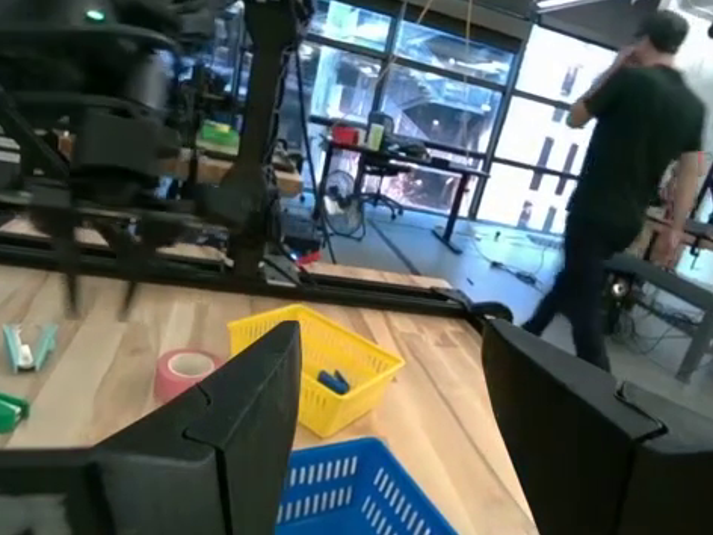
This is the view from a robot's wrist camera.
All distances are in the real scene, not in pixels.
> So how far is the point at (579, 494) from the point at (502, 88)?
That's roughly 487.5 cm.
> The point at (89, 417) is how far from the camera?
About 40.1 cm from the camera.
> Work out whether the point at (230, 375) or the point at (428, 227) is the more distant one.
The point at (428, 227) lies farther out.
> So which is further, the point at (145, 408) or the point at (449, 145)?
The point at (449, 145) lies farther out.
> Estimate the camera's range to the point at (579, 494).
7.5 cm or so.
